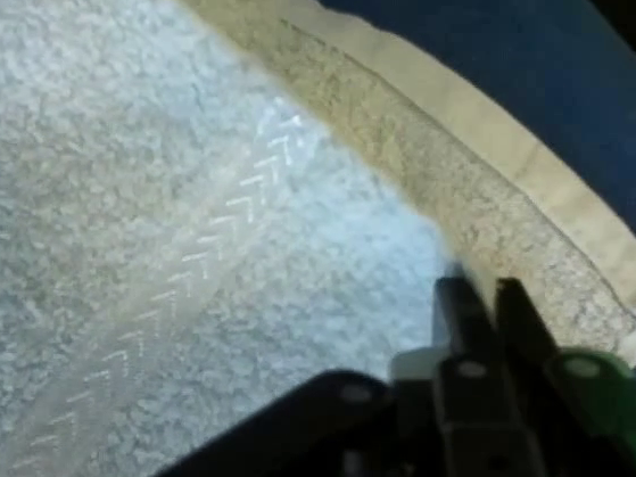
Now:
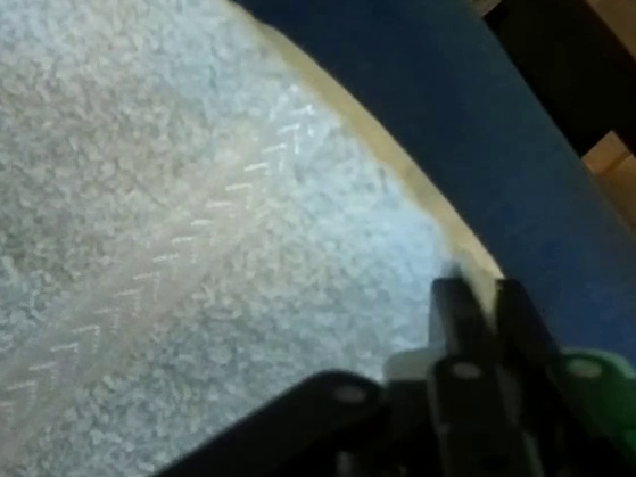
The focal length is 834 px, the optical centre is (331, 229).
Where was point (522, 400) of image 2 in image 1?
on the gripper
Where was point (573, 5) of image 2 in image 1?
out of view
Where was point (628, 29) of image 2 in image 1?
out of view
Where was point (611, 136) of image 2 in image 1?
out of view
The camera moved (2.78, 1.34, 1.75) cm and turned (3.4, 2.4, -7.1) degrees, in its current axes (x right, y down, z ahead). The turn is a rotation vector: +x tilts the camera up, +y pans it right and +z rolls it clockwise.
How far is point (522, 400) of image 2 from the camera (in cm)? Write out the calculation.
Same point in image 1: it moves with the camera, so can't triangulate
Depth by eye ≈ 14.4 cm
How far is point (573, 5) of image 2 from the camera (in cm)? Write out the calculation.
Same point in image 1: out of view, so can't triangulate
Depth by eye ≈ 39.4 cm
